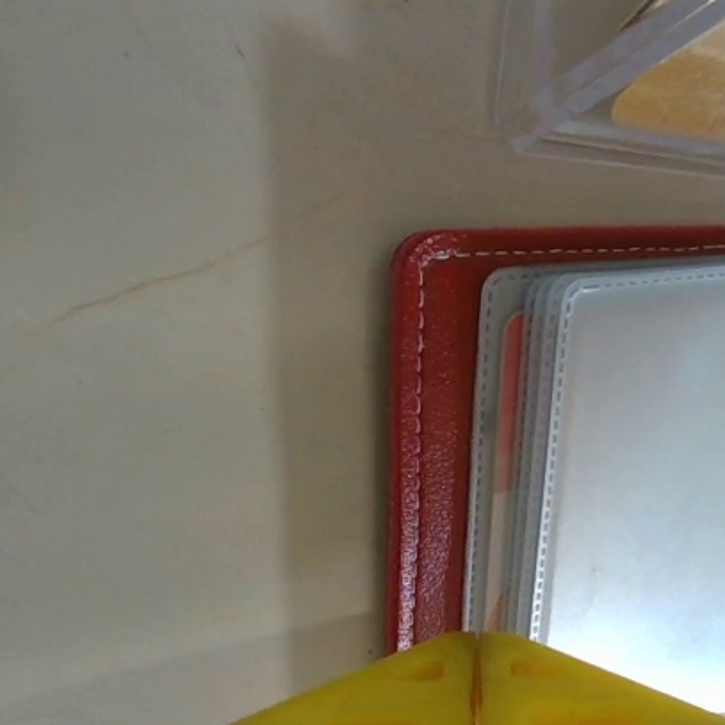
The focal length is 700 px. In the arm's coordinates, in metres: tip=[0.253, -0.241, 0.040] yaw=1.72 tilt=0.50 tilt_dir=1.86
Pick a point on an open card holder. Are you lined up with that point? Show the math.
Open card holder: at (424, 426)
Where the gripper would land: (426, 601)
Offset right in the image ≈ 0.001 m
Offset up in the image ≈ 0.028 m
Image right, in the arm's axes = (cos(yaw), sin(yaw)) = (cos(1.72), sin(1.72)) = (-0.149, 0.989)
Image up, in the arm's axes = (-sin(yaw), cos(yaw)) = (-0.989, -0.149)
Move = offset right × image right + offset up × image up = 0.001 × (-0.149, 0.989) + 0.028 × (-0.989, -0.149) = (-0.028, -0.003) m
Target = tip + move = (0.253, -0.241) + (-0.028, -0.003) = (0.225, -0.244) m
Distance to move = √((-0.028)² + (-0.003)²) = 0.028 m
Lined up (within 0.02 m)? 0.028 ≥ 0.02, so no
